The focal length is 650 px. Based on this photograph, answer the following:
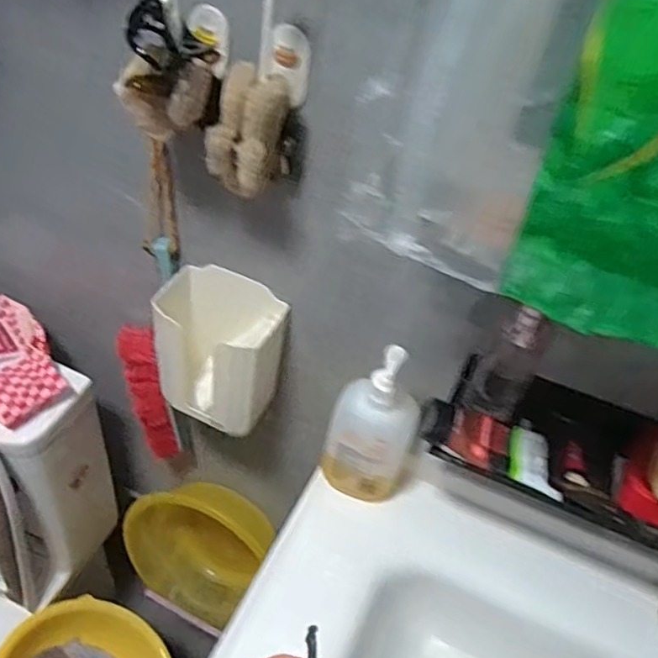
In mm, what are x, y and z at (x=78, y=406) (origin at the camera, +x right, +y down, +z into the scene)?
(-341, 105, 839)

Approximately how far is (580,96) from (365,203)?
0.122m

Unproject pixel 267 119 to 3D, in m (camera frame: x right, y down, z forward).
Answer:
(-0.052, -0.169, 0.541)

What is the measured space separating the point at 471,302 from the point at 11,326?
1.985ft

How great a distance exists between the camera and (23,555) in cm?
87.7

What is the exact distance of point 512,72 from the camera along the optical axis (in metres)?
0.355

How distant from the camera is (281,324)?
711 mm

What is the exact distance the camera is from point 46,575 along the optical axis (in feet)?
3.100

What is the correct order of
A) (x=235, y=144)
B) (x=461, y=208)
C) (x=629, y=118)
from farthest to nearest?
(x=235, y=144)
(x=461, y=208)
(x=629, y=118)

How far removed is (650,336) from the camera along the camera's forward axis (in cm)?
39.3

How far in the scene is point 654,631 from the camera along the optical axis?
687 millimetres

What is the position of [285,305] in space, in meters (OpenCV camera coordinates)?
(-0.050, -0.025, 0.716)

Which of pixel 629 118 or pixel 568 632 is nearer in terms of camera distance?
pixel 629 118

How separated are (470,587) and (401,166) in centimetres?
54.0

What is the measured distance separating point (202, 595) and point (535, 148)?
98.7cm

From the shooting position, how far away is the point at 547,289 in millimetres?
394

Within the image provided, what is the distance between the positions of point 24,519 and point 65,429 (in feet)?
0.482

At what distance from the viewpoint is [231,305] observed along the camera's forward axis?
2.392ft

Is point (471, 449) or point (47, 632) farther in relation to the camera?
point (47, 632)

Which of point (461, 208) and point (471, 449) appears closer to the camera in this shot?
point (461, 208)

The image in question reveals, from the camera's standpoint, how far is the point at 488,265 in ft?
1.314

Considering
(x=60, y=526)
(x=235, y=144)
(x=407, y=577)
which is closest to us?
(x=235, y=144)

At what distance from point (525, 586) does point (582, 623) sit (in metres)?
0.066
